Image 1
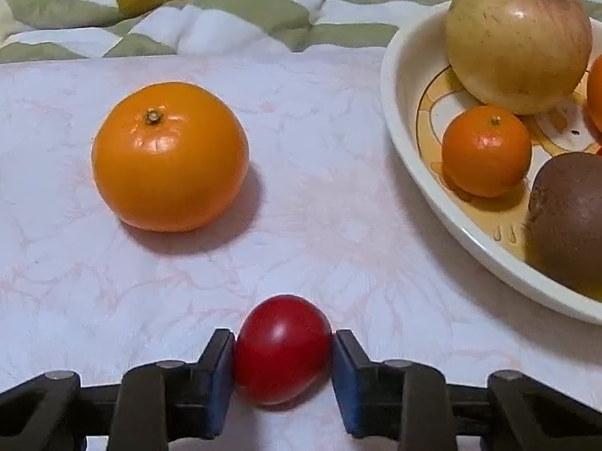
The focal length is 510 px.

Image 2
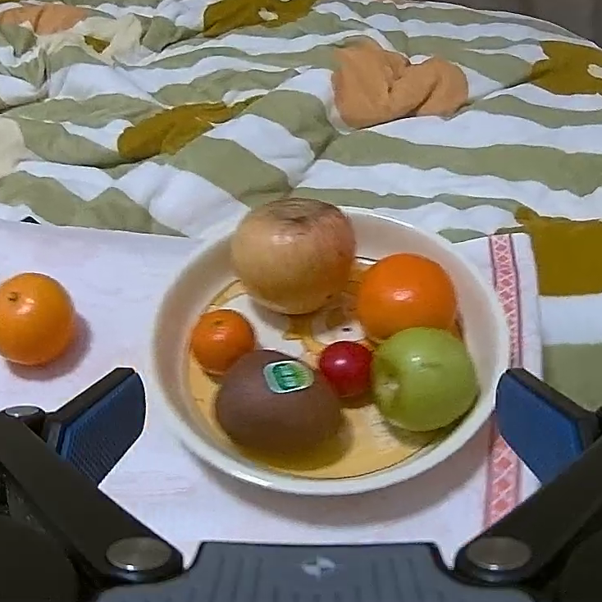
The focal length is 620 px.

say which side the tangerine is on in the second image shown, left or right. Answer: right
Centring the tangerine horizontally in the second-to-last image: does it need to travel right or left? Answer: right
